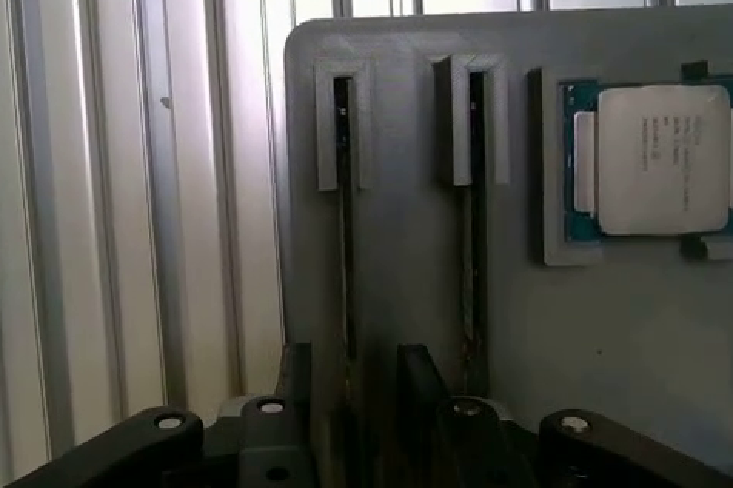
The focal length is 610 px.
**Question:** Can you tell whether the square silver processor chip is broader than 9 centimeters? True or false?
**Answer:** false

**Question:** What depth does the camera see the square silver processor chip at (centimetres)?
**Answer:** 16.9 centimeters

